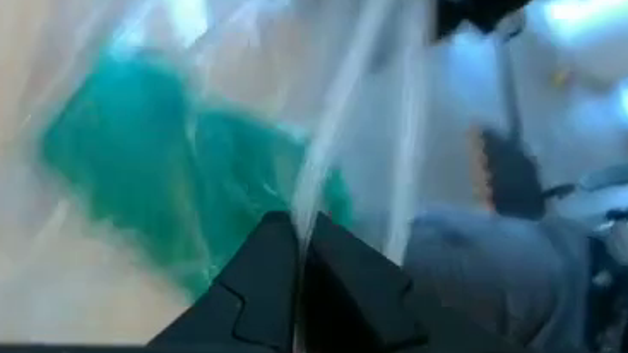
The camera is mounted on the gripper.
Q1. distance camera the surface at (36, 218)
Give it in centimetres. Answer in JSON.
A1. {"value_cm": 27.4}

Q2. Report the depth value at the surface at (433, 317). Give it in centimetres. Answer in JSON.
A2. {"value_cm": 6.7}

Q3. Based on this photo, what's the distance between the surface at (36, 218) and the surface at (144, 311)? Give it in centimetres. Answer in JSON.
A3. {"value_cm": 8.0}

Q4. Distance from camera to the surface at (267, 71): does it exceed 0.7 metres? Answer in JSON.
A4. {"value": false}

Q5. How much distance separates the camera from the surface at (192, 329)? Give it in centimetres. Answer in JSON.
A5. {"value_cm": 6.0}

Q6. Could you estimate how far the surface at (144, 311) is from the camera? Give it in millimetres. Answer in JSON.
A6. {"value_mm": 307}

